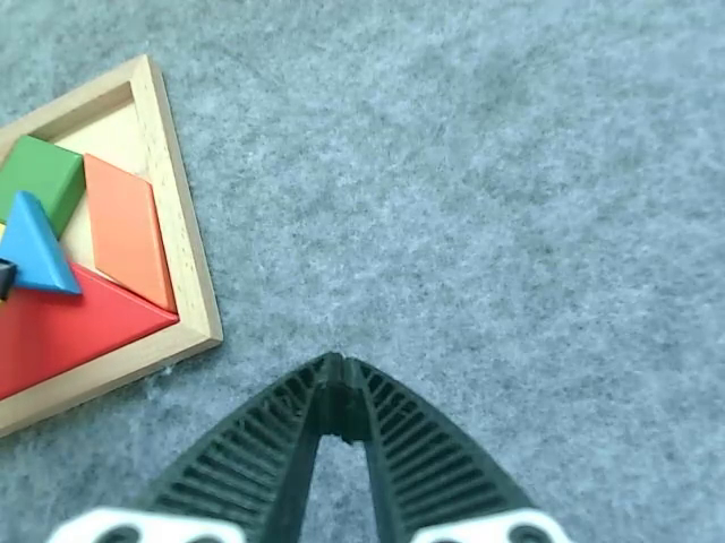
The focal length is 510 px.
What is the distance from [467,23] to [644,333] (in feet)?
0.380

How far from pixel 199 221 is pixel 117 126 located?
0.059 meters

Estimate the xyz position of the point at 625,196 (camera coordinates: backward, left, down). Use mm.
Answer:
(-146, -71, -22)

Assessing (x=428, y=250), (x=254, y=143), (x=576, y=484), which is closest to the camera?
(x=576, y=484)

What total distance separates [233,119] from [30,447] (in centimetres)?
13.5

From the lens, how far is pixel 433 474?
0.087 m

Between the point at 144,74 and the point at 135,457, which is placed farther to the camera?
the point at 144,74

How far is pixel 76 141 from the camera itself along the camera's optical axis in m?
0.206

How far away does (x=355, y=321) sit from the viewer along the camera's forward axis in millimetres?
157

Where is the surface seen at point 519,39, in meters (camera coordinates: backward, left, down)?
(-0.169, -0.047, -0.077)

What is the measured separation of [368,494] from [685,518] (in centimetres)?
7.9

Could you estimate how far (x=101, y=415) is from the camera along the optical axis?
0.561ft

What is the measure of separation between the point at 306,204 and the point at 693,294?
0.385ft

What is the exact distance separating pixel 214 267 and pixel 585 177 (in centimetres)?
12.2

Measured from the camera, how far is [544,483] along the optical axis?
133mm

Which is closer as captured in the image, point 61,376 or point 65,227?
point 61,376

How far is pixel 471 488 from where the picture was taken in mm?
84

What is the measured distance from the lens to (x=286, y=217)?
0.569 ft

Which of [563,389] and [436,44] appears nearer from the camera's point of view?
[563,389]

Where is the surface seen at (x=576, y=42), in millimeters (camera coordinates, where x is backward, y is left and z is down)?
(-163, -64, -73)

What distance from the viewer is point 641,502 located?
0.126 meters

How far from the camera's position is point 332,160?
175 millimetres

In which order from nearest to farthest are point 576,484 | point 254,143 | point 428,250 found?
1. point 576,484
2. point 428,250
3. point 254,143
